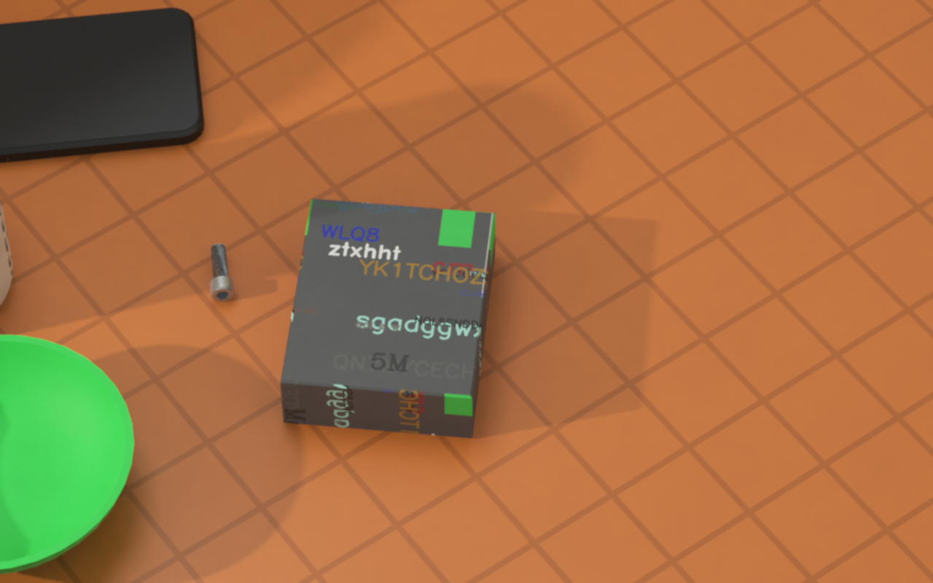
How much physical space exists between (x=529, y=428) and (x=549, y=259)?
81 millimetres

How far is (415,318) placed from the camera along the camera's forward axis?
124.1cm

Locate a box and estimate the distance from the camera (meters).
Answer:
(389,318), 1.241 meters

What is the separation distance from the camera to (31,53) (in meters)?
1.346

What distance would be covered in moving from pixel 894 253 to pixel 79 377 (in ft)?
1.054

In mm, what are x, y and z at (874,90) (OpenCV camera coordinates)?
(166, -82, 1344)

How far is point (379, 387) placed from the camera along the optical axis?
4.009 feet

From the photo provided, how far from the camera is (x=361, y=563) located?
3.965ft

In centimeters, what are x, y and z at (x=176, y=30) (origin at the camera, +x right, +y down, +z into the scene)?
(-11.9, -10.7, 135.3)

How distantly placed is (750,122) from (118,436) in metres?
0.295

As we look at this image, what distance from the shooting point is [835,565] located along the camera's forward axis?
120.7 cm

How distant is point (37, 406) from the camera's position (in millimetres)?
1241

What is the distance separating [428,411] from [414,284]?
0.171 ft

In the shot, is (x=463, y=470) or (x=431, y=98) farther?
(x=431, y=98)

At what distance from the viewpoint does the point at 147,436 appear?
1242mm

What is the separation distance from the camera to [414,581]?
3.950 ft

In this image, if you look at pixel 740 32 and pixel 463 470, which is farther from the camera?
pixel 740 32
